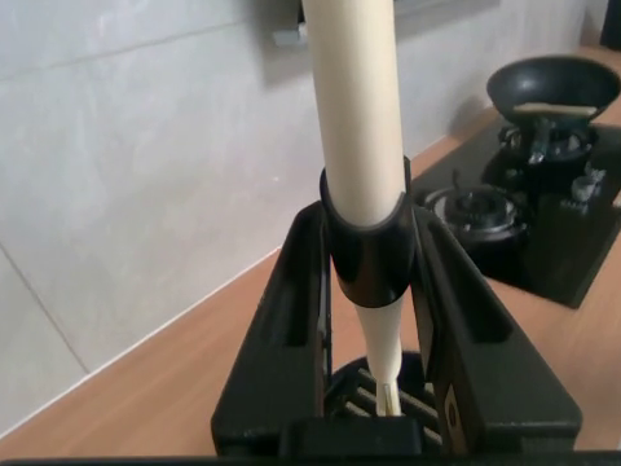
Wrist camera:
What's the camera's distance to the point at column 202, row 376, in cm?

59.3 cm.

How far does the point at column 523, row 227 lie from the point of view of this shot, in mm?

716 mm.

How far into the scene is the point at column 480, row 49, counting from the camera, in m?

1.125 m.

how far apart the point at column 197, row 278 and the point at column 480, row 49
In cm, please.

95.9 cm.

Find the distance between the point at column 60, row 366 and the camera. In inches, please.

24.5 in.

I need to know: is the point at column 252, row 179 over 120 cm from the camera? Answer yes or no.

No.

